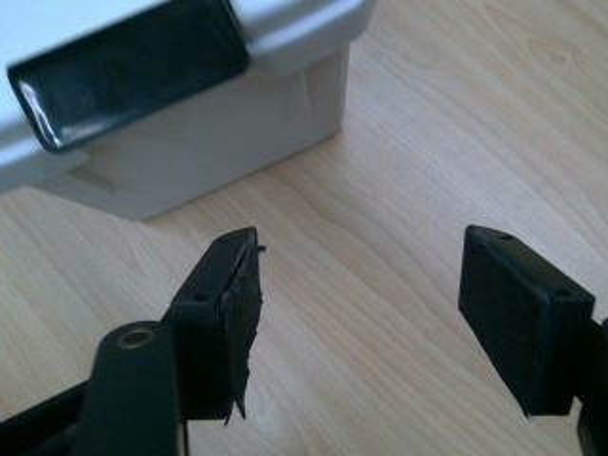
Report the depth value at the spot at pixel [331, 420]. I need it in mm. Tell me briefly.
About 243 millimeters.

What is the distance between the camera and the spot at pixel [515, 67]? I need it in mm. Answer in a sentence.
It's about 270 millimeters away.

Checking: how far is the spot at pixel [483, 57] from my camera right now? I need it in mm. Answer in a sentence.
It's 274 millimeters away.

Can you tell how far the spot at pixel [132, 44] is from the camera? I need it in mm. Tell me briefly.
Roughly 120 millimeters from the viewpoint.

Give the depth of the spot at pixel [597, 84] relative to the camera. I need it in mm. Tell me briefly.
Close to 262 millimeters.

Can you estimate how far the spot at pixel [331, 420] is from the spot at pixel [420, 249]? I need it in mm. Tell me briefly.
approx 116 millimeters

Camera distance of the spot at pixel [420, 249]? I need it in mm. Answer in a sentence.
The spot at pixel [420, 249] sits about 255 millimeters away.

